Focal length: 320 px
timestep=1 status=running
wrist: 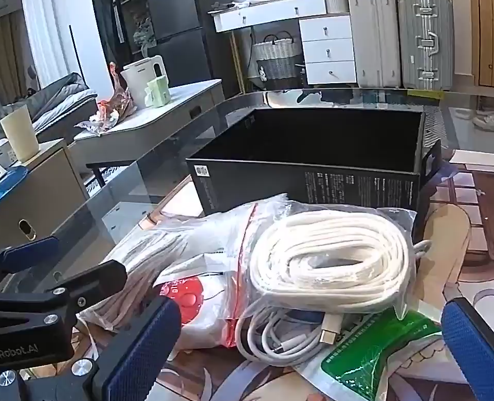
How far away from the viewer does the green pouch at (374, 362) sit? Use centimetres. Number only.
13.1
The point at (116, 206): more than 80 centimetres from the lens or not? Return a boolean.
False
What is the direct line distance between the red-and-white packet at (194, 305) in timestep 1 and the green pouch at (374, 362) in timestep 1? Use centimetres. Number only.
11.4
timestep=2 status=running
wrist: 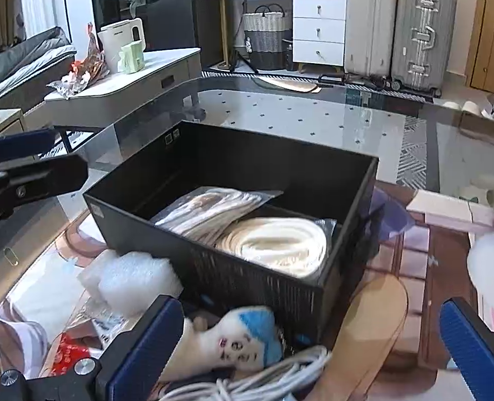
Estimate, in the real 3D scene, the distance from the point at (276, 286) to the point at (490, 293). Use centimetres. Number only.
17.5
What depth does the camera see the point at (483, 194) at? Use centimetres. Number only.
27.5
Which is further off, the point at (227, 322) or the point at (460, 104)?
point at (460, 104)
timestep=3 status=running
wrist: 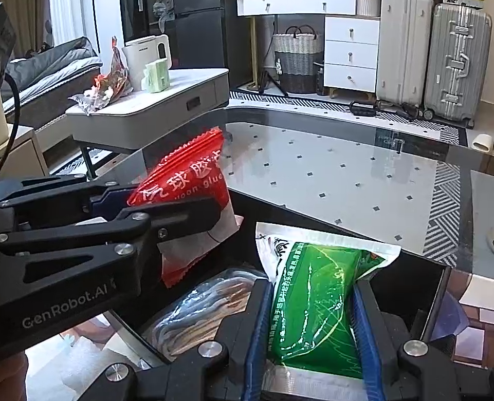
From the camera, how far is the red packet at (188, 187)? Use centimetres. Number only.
15.7
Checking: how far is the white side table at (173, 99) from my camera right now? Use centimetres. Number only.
112.0
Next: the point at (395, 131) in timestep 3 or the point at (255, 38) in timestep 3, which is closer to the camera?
point at (395, 131) in timestep 3
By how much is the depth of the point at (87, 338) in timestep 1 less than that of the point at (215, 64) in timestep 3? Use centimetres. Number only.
198.7
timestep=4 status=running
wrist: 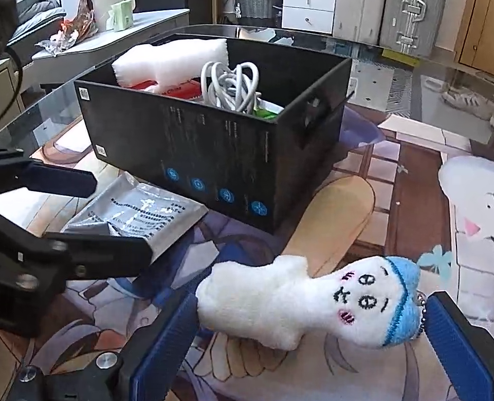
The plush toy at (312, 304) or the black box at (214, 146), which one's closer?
plush toy
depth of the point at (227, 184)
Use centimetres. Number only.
17.7
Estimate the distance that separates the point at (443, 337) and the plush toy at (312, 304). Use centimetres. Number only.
4.8
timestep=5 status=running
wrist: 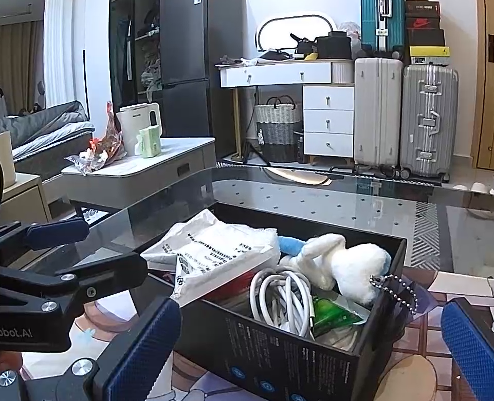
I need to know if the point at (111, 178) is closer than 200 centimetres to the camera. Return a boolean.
True
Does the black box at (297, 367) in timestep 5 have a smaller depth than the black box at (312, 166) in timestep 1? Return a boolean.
True
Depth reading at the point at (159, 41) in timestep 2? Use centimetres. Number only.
226.6
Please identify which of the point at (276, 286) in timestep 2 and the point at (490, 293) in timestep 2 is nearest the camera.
point at (276, 286) in timestep 2
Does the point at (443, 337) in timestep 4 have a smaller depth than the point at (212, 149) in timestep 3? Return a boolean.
True
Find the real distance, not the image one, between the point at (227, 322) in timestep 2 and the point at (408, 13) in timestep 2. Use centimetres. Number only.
190.1
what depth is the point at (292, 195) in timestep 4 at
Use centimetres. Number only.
19.0
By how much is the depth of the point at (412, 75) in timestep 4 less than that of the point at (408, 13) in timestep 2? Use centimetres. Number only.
97.5
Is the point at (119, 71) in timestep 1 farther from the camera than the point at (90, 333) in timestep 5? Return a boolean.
True
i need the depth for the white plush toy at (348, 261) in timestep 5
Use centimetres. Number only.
18.2
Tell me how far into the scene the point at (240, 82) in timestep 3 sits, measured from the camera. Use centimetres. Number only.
233.4
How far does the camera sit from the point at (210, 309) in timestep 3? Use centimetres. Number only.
17.4
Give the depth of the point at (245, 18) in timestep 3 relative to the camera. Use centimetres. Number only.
209.0
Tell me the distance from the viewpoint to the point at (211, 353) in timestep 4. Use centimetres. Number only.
13.5
